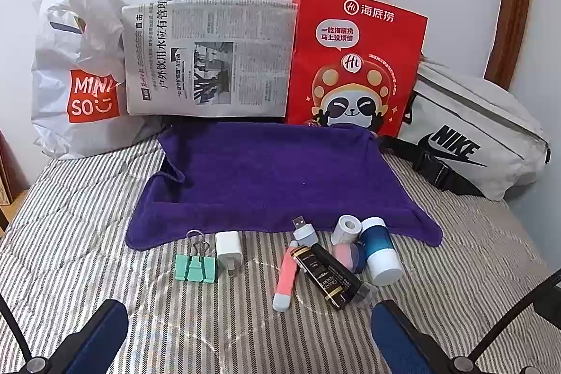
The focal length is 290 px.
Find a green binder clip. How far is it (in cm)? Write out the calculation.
Location: (198, 267)
Edge pixels: (174, 260), (215, 261)
Size in pixels = √((215 − 174)² + (261 − 260)²) = 41 px
Physical size ≈ 4.3 cm
Depth = focal length × physical size ÷ size in pixels = 290 × 4.3 ÷ 41 = 30.4 cm
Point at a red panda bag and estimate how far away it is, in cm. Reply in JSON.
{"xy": [356, 53], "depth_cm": 39.9}
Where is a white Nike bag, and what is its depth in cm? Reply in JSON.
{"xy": [461, 120], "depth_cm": 39.7}
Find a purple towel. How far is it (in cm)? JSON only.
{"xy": [225, 175], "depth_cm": 41.0}
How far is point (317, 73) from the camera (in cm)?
42.5
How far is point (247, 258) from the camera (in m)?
0.315
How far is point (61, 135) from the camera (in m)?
0.395
